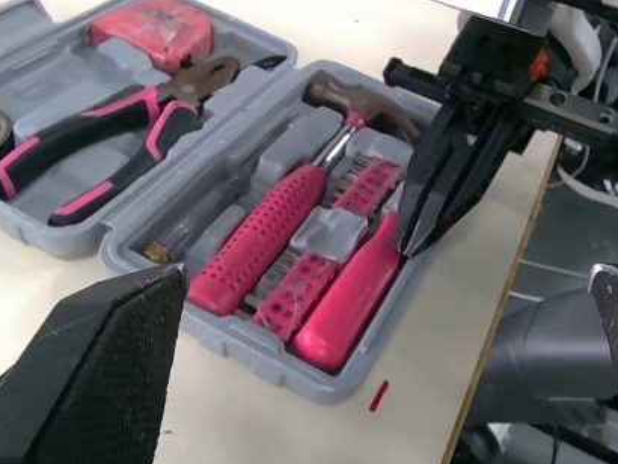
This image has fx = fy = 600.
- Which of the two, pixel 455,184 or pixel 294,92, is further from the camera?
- pixel 294,92
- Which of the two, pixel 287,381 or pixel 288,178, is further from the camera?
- pixel 288,178
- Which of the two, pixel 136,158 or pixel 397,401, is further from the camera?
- pixel 136,158
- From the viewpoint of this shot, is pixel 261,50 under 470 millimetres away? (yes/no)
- yes
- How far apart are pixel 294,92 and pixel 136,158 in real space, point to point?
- 102 millimetres
